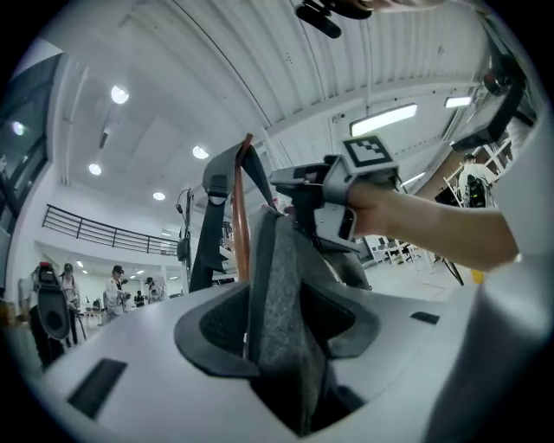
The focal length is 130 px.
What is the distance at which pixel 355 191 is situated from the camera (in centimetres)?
15.1

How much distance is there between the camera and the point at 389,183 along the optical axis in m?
0.15

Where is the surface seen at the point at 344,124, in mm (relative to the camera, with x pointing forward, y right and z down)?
(1503, 992, -1377)

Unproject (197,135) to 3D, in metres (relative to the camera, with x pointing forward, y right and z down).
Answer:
(1.006, -0.740, -0.802)

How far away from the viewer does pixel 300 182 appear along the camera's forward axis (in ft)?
0.57

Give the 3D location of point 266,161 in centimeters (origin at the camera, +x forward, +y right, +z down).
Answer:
(61.8, -4.8, -29.2)

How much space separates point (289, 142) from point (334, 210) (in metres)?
1.83

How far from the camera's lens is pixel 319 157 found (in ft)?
6.78

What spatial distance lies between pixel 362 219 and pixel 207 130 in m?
1.42

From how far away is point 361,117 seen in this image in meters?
1.40

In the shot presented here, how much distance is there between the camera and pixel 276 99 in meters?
1.09

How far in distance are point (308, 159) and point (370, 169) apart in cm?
217.3

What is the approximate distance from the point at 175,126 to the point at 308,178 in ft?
4.51

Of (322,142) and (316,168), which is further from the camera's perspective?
(322,142)

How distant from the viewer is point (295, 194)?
18.7 cm

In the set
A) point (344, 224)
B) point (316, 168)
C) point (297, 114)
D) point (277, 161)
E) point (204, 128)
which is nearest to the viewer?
point (344, 224)

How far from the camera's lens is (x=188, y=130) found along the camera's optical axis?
3.017 ft

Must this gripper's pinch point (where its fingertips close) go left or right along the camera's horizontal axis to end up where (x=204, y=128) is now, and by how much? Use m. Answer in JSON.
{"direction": "left", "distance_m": 0.664}

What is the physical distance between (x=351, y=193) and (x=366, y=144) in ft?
0.26

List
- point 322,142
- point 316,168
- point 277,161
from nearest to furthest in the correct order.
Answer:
point 316,168, point 277,161, point 322,142

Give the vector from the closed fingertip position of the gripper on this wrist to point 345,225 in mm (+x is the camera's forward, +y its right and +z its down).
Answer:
(39, 78, -46)

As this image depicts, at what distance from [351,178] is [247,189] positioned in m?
0.71

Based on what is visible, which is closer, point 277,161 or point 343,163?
point 343,163

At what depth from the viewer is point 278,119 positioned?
4.308 ft

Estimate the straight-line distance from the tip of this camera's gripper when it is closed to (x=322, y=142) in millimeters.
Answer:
2183

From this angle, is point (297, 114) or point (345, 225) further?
point (297, 114)
